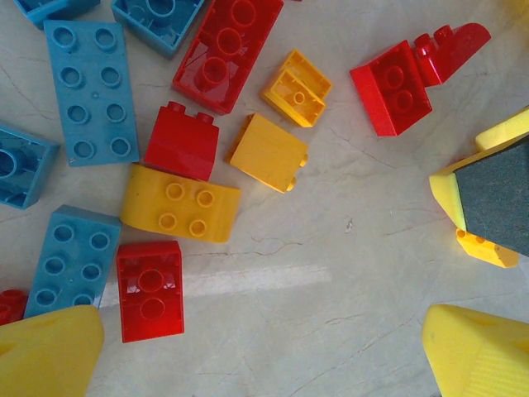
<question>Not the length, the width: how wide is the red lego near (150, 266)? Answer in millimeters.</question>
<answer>roughly 31 mm</answer>
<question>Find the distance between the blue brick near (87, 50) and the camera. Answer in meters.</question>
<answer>roughly 0.14 m</answer>
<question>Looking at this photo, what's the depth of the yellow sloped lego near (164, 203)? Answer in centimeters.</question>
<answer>roughly 17 cm</answer>
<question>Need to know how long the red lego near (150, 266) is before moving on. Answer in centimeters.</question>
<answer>roughly 5 cm</answer>
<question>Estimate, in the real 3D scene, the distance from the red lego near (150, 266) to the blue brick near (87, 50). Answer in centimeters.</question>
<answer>roughly 11 cm</answer>
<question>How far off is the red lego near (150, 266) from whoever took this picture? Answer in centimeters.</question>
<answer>roughly 17 cm</answer>
